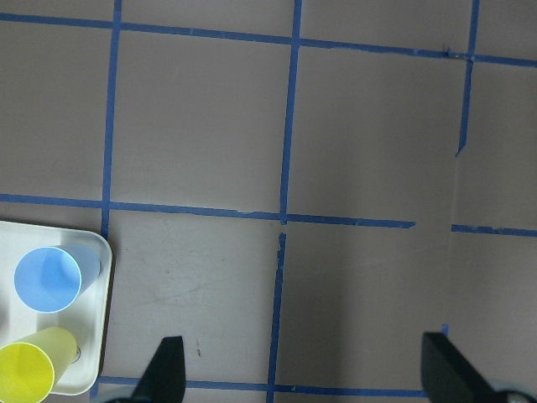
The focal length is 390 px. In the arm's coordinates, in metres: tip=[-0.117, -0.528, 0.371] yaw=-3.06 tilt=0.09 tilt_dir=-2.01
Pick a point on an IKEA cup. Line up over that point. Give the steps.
IKEA cup: pixel (53, 274)
Where the gripper would land: (268, 236)
Gap right in the picture ≈ -0.262 m
Gap up in the picture ≈ -0.037 m
Picture right, in the arm's axes = (cos(yaw), sin(yaw)) = (cos(-3.06), sin(-3.06)) = (-0.997, -0.082)
Picture up, in the arm's axes = (-sin(yaw), cos(yaw)) = (0.082, -0.997)
Move = gap right × picture right + gap up × picture up = -0.262 × (-0.997, -0.082) + (-0.037) × (0.082, -0.997) = (0.258, 0.058) m
Goal = tip + move = (-0.117, -0.528) + (0.258, 0.058) = (0.141, -0.470) m
Distance to move = √(0.258² + 0.058²) = 0.264 m
Already lined up (within 0.02 m)? 0.264 ≥ 0.02, so no
